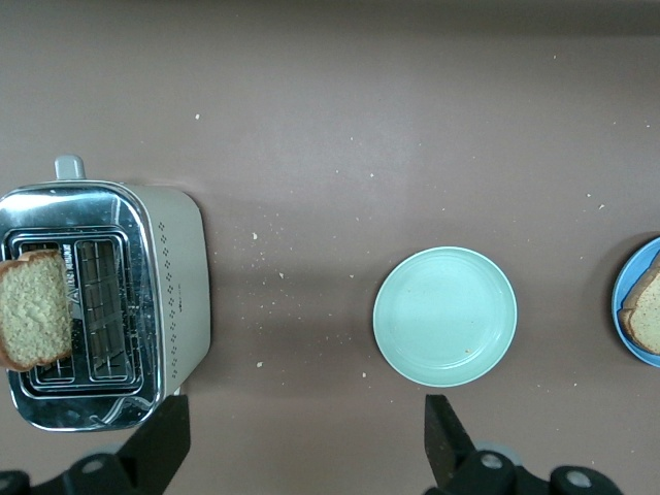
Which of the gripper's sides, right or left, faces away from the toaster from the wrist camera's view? right
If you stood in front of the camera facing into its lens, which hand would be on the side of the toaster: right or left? right
